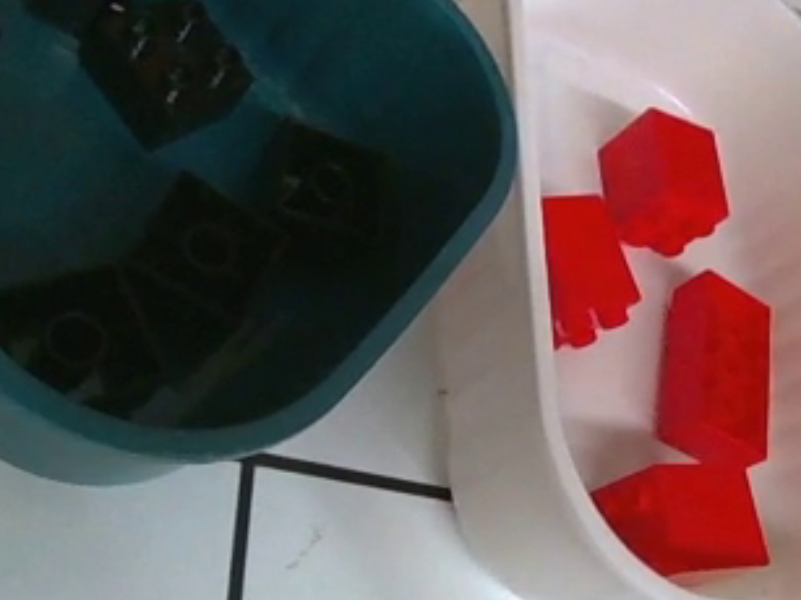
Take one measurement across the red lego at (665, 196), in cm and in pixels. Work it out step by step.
True size ≈ 5.3 cm
Opposite edges: (648, 110), (677, 254)
Apparent size = √((677 - 648)² + (254 - 110)²) = 147 px
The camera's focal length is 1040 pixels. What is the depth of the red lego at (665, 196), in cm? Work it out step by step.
Depth = focal length × true size / apparent size = 1040 × 5.3 / 147 = 37.5 cm
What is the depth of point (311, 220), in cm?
27.9
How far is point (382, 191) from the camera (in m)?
0.296
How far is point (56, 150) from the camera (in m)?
0.268
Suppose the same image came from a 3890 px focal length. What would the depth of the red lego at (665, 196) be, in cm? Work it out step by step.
Depth = focal length × true size / apparent size = 3890 × 5.3 / 147 = 140.3 cm
